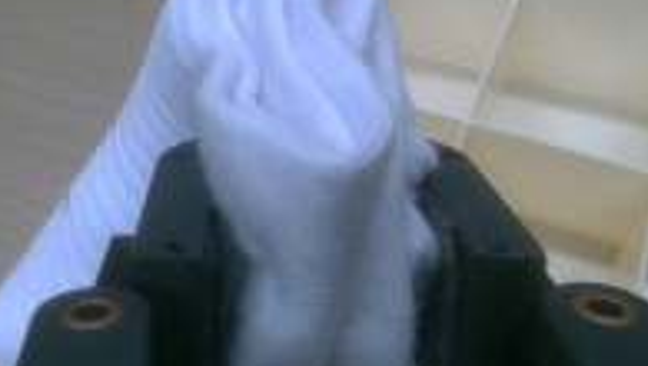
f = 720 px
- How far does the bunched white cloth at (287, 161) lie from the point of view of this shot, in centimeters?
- Maybe 7.5 cm.
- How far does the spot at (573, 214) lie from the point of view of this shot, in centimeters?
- Maybe 24.6 cm.
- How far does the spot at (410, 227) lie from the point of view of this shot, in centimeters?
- Maybe 8.8 cm.
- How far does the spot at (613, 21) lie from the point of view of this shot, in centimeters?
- Maybe 25.1 cm.
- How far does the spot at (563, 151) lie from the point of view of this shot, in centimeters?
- Maybe 22.3 cm.
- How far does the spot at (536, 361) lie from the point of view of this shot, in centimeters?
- Maybe 7.3 cm.
